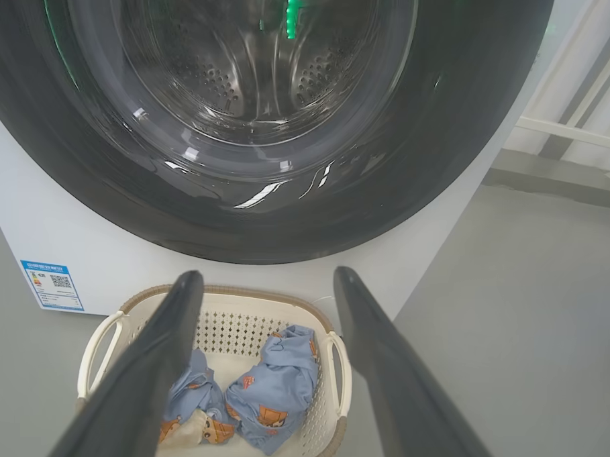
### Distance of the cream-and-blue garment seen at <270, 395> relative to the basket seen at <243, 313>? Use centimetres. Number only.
12.2

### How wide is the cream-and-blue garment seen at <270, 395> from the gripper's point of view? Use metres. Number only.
0.084

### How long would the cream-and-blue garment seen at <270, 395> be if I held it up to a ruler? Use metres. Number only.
0.150

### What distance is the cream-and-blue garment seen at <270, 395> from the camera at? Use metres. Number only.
0.404

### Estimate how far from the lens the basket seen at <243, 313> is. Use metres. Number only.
0.488

